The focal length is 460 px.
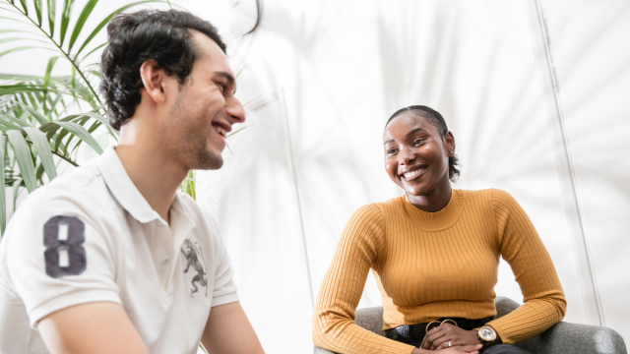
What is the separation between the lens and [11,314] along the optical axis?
780 millimetres

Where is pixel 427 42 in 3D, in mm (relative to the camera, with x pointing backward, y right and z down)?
(-2098, 512, -610)

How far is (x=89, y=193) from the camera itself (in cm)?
80

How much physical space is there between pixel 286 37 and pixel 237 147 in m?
0.78

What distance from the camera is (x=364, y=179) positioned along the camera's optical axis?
7.73 feet

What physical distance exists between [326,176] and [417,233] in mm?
1012

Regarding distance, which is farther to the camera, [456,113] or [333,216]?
[333,216]

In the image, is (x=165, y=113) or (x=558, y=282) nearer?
(x=165, y=113)

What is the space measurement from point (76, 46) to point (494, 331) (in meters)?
4.58

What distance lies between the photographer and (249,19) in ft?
9.80

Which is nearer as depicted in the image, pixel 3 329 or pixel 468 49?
pixel 3 329

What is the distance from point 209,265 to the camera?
1.06m

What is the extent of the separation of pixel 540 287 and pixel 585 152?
54 centimetres

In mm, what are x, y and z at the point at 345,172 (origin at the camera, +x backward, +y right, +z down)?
(-2445, 159, -23)

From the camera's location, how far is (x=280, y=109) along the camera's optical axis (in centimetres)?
280

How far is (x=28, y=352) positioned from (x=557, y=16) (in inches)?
75.2

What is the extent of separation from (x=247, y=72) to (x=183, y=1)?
3.31ft

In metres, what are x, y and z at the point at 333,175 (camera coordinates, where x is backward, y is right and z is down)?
(-2.50, 0.10, -0.01)

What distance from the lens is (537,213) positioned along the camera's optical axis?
1.79 m

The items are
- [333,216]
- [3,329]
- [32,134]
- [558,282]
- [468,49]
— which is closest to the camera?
[3,329]

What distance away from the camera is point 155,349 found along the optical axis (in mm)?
835

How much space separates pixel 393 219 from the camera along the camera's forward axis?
1604 millimetres

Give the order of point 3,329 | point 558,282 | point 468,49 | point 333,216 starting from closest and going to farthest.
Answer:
point 3,329 → point 558,282 → point 468,49 → point 333,216
